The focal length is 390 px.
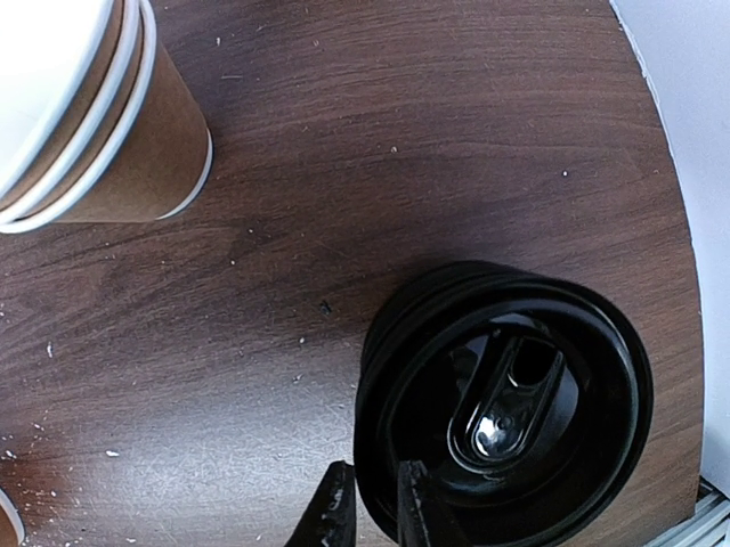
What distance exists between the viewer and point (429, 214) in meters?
0.18

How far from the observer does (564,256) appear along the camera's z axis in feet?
0.59

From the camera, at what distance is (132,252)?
16.8 cm

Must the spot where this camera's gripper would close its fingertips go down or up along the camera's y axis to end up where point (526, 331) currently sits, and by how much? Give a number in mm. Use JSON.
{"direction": "up", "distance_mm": 38}

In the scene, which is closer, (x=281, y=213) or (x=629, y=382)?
(x=629, y=382)

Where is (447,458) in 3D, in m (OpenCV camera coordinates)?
(0.024, 0.059, 0.111)

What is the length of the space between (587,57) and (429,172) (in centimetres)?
13.0

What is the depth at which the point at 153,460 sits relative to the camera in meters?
0.17

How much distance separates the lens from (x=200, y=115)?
14.8 centimetres

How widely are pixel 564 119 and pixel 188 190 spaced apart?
19.1cm

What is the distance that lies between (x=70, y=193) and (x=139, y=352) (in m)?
0.12

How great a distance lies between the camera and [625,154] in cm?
18.1

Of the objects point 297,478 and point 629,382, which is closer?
point 629,382

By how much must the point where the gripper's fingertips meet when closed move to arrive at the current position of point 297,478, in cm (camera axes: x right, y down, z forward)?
(-3.8, 4.9, 8.1)

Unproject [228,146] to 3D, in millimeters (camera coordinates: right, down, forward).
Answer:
(-68, -59, 171)

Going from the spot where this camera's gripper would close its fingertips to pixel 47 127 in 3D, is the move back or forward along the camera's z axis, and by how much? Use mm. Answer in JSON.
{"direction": "back", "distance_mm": 38}

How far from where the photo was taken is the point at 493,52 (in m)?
0.18

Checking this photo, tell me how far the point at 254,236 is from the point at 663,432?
0.884 ft

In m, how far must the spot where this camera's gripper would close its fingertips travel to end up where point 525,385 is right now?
0.05

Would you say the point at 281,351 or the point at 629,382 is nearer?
the point at 629,382

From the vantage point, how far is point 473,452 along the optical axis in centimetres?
10.8

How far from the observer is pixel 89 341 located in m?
0.17

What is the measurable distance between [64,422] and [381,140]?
0.24 m

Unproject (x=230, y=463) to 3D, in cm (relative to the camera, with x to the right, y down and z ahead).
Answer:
(-7.1, 9.8, 17.1)

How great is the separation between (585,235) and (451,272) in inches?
3.14
